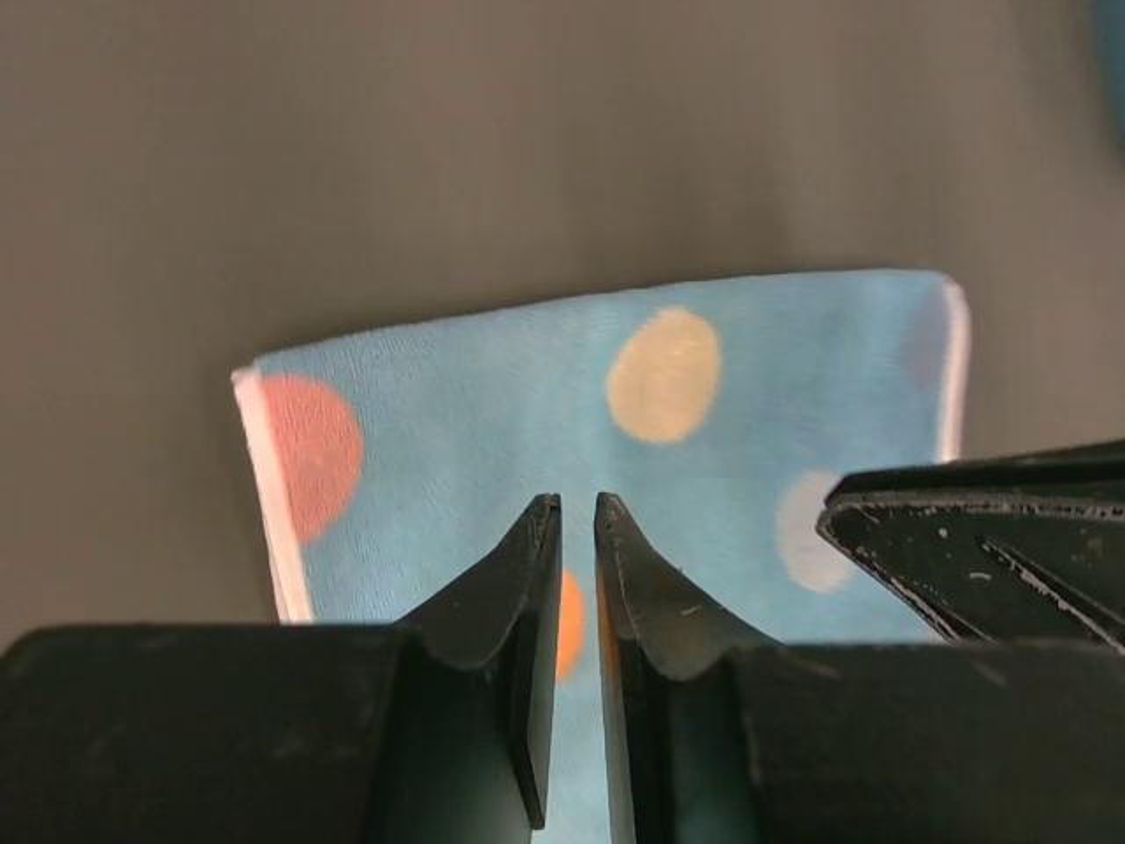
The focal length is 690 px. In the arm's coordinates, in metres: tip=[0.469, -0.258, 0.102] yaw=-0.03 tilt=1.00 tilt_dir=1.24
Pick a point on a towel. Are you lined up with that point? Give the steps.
Towel: pixel (716, 403)
Spot straight below the gripper: (481, 498)
Error right in the picture ≈ 0.087 m
Error up in the picture ≈ 0.033 m
Picture right, in the arm's axes = (cos(yaw), sin(yaw)) = (cos(-0.03), sin(-0.03)) = (1.000, -0.030)
Picture up, in the arm's axes = (-sin(yaw), cos(yaw)) = (0.030, 1.000)
Move = error right × picture right + error up × picture up = 0.087 × (1.000, -0.030) + 0.033 × (0.030, 1.000) = (0.088, 0.030) m
Target = tip + move = (0.469, -0.258) + (0.088, 0.030) = (0.557, -0.228) m
Distance to move = √(0.088² + 0.030²) = 0.093 m
Lined up (within 0.02 m)? 0.093 ≥ 0.02, so no
